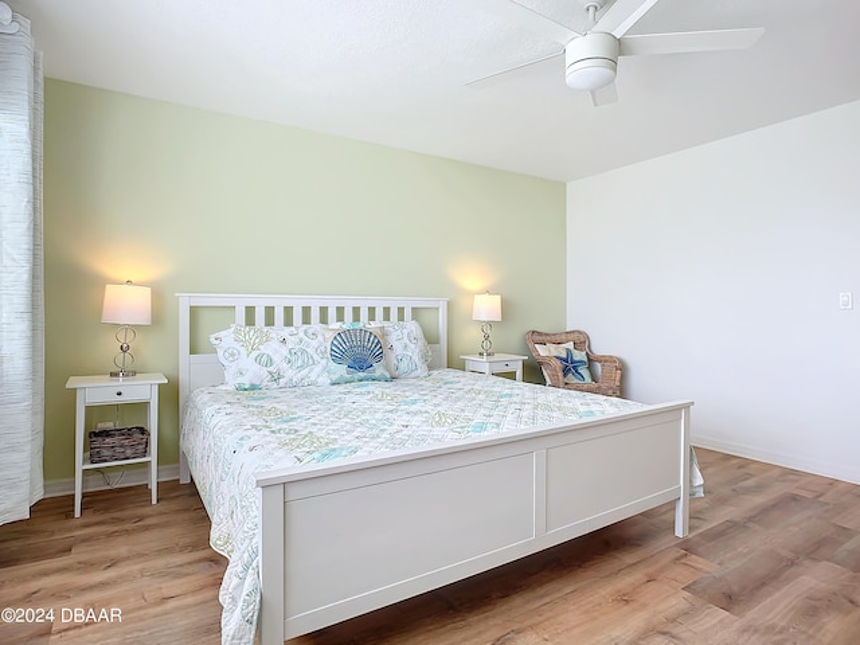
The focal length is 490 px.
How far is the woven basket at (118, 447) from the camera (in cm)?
268.9
